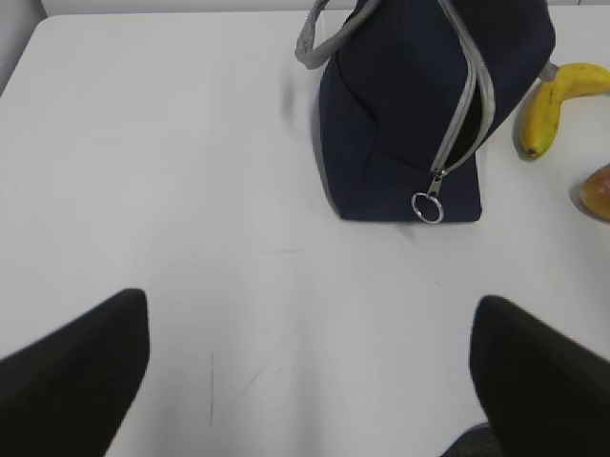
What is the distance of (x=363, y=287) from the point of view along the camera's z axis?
0.39m

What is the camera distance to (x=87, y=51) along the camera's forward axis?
591mm

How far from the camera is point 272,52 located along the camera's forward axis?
595mm

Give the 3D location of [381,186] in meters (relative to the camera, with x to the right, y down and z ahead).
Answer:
(0.061, -0.021, 0.373)

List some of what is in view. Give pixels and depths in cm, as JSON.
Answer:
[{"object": "bag", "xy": [419, 105], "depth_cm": 30.4}]

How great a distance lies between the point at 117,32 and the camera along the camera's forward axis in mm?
620

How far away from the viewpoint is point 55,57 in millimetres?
584

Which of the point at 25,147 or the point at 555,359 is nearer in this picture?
the point at 555,359

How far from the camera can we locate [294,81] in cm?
56.0

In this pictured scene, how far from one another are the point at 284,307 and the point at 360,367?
0.07m

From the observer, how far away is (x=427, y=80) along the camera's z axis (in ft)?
0.96

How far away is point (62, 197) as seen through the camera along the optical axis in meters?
0.44

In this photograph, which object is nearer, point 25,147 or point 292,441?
point 292,441

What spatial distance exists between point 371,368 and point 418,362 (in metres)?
0.04

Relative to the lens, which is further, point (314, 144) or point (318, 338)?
point (314, 144)

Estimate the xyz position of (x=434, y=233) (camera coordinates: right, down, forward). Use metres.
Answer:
(0.117, 0.019, 0.424)

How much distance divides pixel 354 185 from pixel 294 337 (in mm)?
132

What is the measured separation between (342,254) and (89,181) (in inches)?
10.06
